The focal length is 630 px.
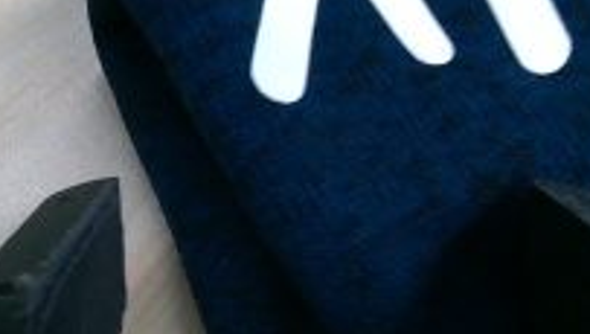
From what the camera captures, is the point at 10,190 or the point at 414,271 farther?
the point at 10,190

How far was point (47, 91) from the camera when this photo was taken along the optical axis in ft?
0.43

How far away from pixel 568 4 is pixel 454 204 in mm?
48

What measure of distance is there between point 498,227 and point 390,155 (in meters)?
0.02

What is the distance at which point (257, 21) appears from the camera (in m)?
0.10

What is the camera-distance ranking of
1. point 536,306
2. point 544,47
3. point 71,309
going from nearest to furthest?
point 71,309 < point 536,306 < point 544,47

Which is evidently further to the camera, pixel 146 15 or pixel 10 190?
pixel 10 190

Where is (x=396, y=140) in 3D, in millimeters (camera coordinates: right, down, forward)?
(16, -4, 101)

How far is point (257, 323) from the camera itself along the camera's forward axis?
0.329ft

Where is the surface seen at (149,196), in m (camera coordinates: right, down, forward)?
(-0.028, 0.006, 0.121)

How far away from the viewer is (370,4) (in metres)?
0.11

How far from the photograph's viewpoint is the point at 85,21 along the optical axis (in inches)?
5.44

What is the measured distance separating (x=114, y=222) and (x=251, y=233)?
0.02 metres

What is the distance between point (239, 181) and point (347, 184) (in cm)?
1.6

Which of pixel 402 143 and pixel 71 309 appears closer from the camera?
pixel 71 309

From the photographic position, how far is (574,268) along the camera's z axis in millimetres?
87

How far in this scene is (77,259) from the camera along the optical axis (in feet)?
0.25

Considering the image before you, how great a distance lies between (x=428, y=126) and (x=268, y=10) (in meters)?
0.03

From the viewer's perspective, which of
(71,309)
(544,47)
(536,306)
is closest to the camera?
(71,309)

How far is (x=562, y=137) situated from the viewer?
111mm

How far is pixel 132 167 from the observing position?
0.13 m

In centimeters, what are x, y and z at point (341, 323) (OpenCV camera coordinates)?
(0.7, 2.3, 9.3)
